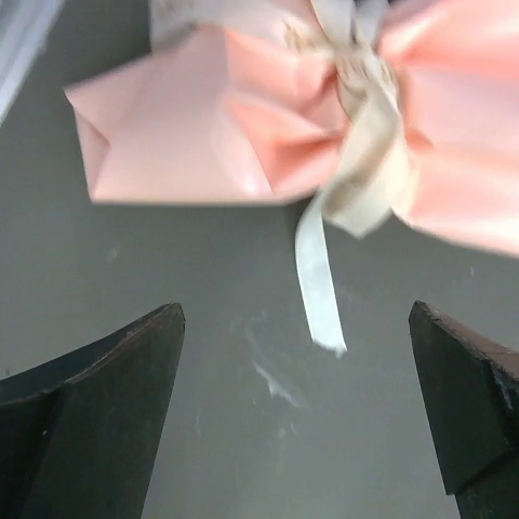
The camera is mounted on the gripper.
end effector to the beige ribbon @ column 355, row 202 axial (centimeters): 12
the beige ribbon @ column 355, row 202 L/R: right
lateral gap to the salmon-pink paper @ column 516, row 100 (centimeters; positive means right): +12
